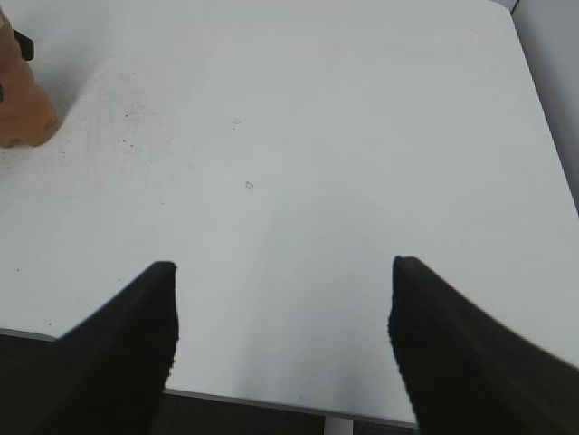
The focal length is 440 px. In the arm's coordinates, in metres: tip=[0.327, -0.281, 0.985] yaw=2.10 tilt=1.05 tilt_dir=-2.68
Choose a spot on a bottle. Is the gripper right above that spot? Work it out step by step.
Bottle: pixel (29, 118)
Going straight down, the gripper lands at: (243, 430)
Offset right in the image ≈ -0.199 m
Offset up in the image ≈ 0.243 m
Image right, in the arm's axes = (cos(yaw), sin(yaw)) = (cos(2.10), sin(2.10)) = (-0.505, 0.863)
Image up, in the arm's axes = (-sin(yaw), cos(yaw)) = (-0.863, -0.505)
Move = offset right × image right + offset up × image up = -0.199 × (-0.505, 0.863) + 0.243 × (-0.863, -0.505) = (-0.109, -0.294) m
Goal = tip + move = (0.327, -0.281) + (-0.109, -0.294) = (0.218, -0.575) m
Length of the move = √((-0.109)² + (-0.294)²) = 0.314 m
Lined up (within 0.02 m)? 0.314 ≥ 0.02, so no
